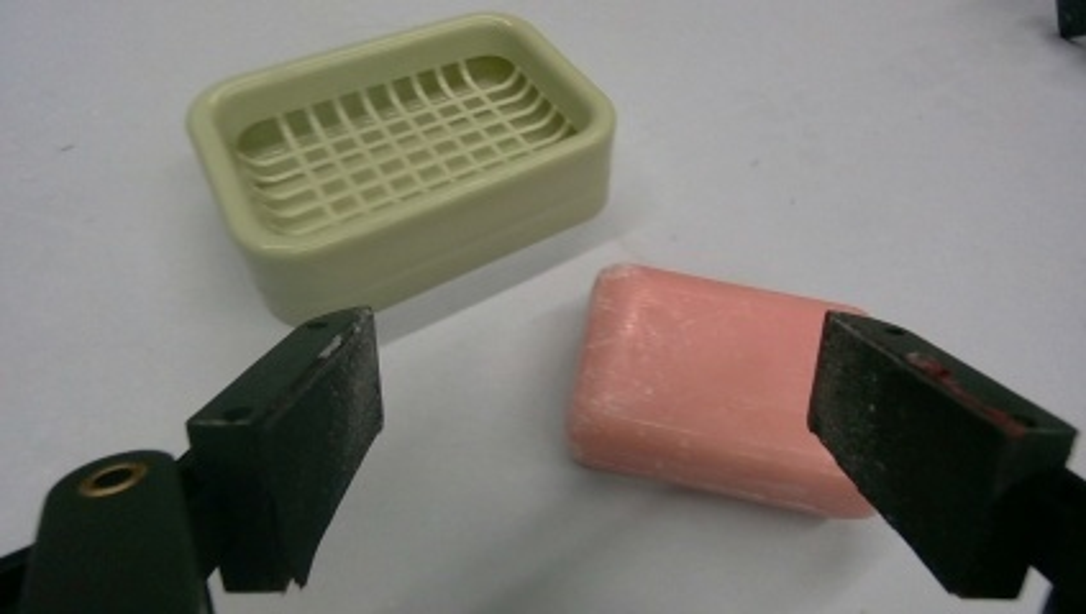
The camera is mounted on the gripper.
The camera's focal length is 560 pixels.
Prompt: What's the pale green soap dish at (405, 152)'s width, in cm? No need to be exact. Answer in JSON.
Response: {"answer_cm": 12}

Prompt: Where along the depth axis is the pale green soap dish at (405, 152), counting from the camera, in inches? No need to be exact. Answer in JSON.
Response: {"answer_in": 7}

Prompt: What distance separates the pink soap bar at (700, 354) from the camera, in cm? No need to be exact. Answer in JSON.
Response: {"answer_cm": 13}

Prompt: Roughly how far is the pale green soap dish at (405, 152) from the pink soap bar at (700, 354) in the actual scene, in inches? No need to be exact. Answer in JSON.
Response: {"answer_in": 5}

